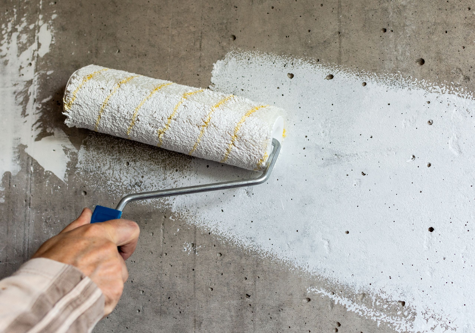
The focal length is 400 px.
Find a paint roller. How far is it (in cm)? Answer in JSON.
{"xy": [175, 123], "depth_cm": 44.8}
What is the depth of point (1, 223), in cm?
53.5
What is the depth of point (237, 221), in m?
0.493
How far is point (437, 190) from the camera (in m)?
0.460
